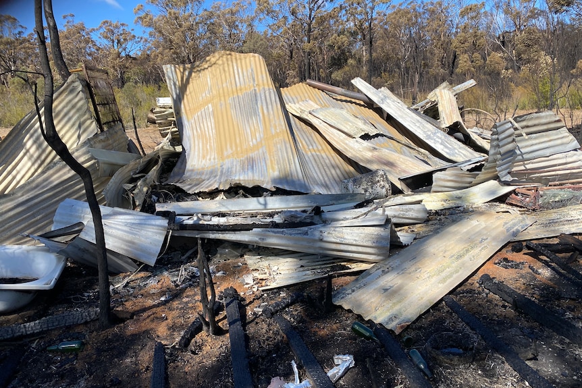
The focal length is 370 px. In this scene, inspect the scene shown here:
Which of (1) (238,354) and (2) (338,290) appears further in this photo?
(2) (338,290)

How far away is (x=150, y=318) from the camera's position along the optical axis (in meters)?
2.99

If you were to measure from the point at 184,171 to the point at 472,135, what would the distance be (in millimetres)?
4826

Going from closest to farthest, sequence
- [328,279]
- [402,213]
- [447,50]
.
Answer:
[328,279] → [402,213] → [447,50]

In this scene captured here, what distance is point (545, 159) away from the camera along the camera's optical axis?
4133mm

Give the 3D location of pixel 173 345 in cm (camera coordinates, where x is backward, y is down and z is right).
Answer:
(-260, 105, -82)

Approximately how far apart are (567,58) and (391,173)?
8.13 meters

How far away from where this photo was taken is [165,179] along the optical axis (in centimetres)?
500

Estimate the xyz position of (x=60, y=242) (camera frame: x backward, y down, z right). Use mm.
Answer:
(-3592, 468, -2219)

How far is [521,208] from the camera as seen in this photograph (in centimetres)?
411

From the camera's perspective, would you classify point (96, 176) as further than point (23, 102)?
No

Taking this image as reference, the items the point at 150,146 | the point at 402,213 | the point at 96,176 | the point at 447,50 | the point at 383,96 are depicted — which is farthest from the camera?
the point at 447,50

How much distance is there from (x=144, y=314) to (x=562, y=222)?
407cm

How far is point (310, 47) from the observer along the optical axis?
1758 cm

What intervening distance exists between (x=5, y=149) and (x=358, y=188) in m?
4.26

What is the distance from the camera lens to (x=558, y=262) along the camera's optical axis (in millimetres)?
3191

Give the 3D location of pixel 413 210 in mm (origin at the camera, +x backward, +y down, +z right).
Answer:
(-3904, 170, 1282)

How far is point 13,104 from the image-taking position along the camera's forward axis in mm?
13531

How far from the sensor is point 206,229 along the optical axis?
3.64 meters

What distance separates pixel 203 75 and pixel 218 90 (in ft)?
1.35

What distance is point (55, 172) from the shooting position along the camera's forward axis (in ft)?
14.5

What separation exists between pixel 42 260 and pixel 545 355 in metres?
4.11

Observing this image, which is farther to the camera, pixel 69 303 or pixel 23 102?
pixel 23 102
